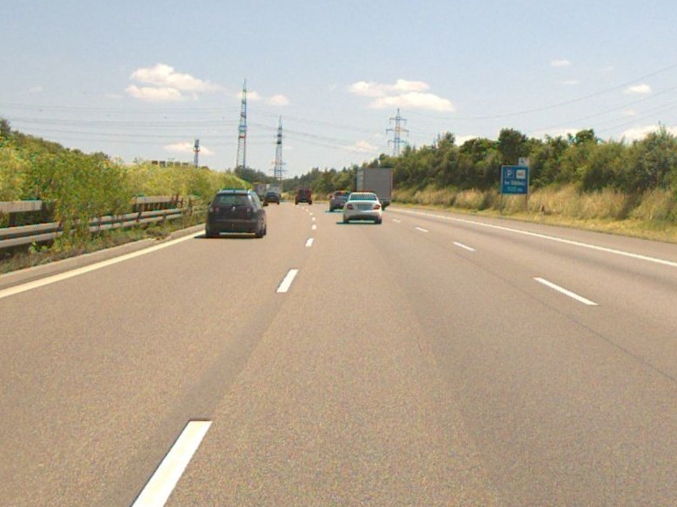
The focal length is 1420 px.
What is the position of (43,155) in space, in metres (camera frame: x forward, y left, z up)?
(33.81, 6.97, 2.22)

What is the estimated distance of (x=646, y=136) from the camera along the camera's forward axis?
239 feet

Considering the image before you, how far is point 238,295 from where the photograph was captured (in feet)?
66.3

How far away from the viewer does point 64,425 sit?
362 inches

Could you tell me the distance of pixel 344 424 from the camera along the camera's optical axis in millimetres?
9343

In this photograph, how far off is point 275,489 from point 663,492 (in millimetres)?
1989

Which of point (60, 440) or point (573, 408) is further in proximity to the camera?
point (573, 408)

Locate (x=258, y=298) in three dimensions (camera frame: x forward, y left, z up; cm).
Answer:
(1937, 108, -58)

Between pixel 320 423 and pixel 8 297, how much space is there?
10.9 metres

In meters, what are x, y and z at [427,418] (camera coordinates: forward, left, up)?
(9.59, -0.60, -1.06)

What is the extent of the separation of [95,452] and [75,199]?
21.5 metres

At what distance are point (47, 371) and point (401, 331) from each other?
467 centimetres

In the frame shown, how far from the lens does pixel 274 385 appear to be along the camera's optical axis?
1105 cm

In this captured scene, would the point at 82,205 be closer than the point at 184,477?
No

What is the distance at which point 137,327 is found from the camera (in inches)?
614

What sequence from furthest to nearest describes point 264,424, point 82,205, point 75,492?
point 82,205 → point 264,424 → point 75,492

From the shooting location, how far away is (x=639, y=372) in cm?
1204

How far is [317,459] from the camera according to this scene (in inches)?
317

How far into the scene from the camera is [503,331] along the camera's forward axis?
1537 centimetres

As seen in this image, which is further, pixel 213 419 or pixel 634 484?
pixel 213 419

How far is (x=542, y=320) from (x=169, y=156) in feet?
143

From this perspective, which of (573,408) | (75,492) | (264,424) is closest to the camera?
(75,492)

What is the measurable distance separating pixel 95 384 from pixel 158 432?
2222 millimetres
